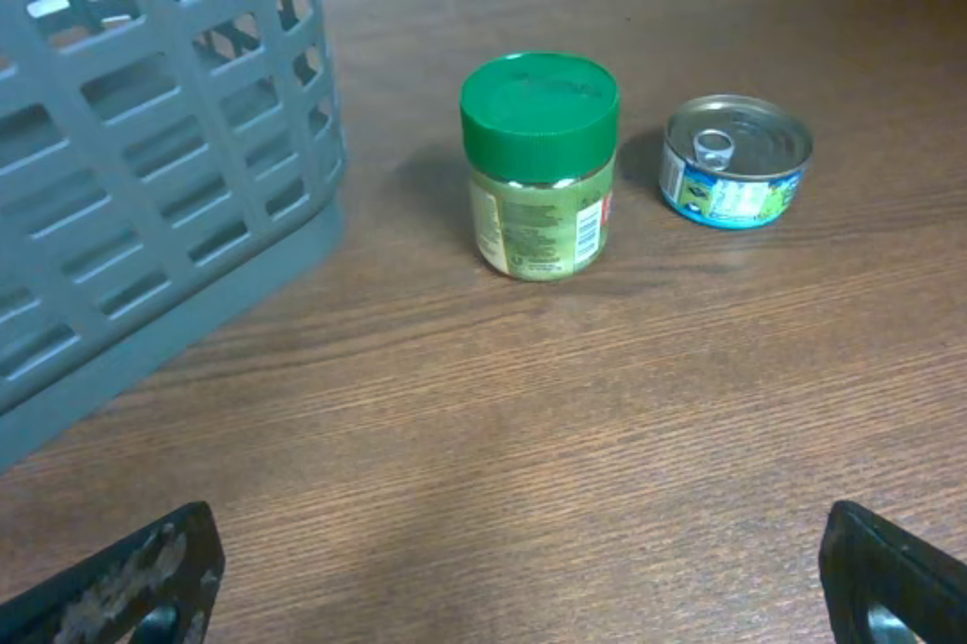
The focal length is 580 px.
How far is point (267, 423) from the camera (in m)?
0.241
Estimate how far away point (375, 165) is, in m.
0.351
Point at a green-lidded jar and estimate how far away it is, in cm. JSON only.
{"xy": [539, 95], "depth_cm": 23.8}
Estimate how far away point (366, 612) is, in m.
0.194
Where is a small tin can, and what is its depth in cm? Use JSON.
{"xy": [738, 145], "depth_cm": 29.9}
